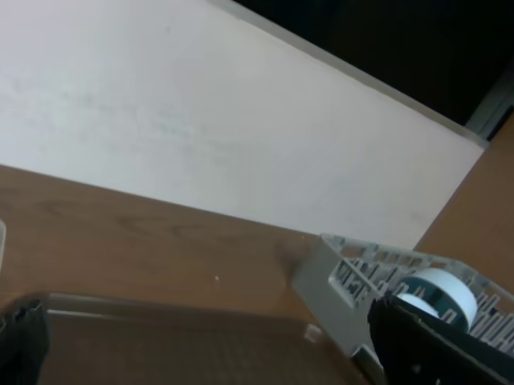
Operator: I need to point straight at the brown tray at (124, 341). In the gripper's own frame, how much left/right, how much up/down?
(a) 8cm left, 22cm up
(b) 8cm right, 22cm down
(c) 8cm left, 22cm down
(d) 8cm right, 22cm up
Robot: c
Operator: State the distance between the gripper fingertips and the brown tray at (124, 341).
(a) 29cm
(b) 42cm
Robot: a
